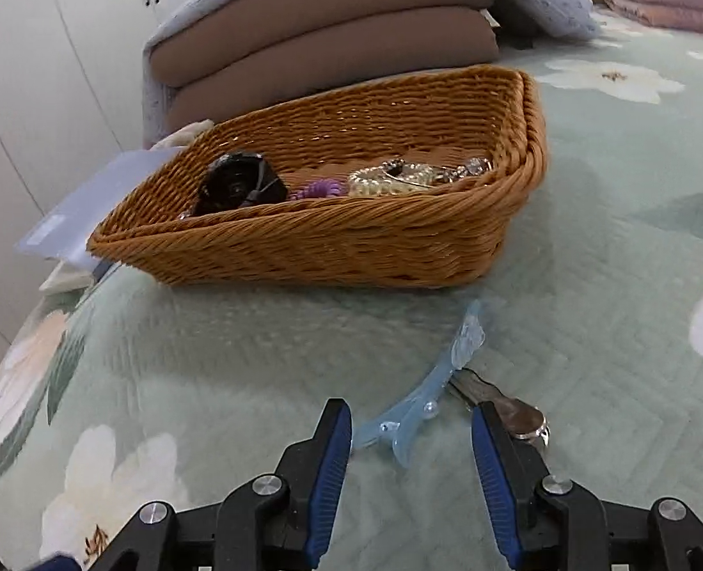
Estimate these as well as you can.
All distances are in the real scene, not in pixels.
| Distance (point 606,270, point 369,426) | 13 centimeters |
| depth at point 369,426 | 14 centimeters |
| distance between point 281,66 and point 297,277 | 51 centimeters |
